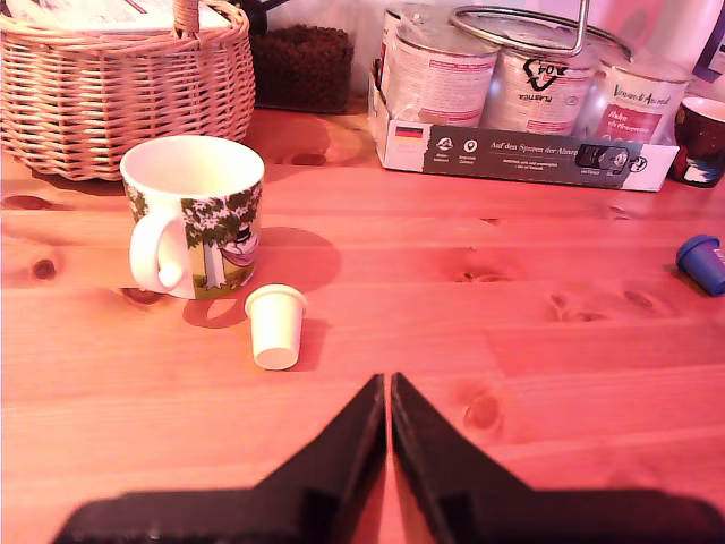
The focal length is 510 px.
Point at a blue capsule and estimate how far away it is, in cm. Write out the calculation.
Pixel: (702, 263)
Edges: (700, 235), (700, 287)
Span in pixels = 287 - 235 = 52 px
Physical span: about 4.3 cm
Depth = focal length * physical span / span in pixels = 510 * 4.3 / 52 = 42.2 cm
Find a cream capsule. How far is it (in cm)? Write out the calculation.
Pixel: (275, 328)
Edges: (275, 285), (275, 370)
Span in pixels = 370 - 285 = 85 px
Physical span: about 4.9 cm
Depth = focal length * physical span / span in pixels = 510 * 4.9 / 85 = 29.4 cm
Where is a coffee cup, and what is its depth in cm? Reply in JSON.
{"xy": [195, 215], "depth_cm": 28.7}
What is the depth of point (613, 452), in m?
0.284
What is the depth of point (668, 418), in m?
0.309
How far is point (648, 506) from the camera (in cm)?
5.3
